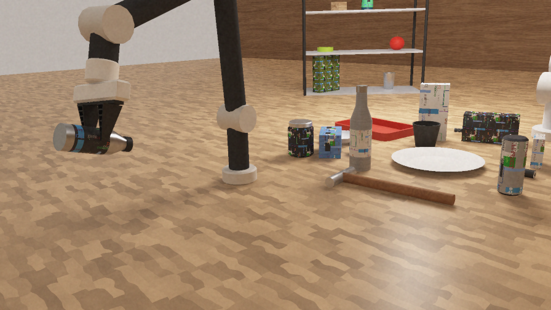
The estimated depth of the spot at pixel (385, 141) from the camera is 1.57m.
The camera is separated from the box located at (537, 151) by 1.22m.
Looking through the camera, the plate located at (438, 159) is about 1.33m away.
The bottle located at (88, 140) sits 0.81m from the camera.
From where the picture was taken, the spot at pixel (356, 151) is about 1.24m away.
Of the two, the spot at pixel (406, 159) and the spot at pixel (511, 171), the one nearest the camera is the spot at pixel (511, 171).
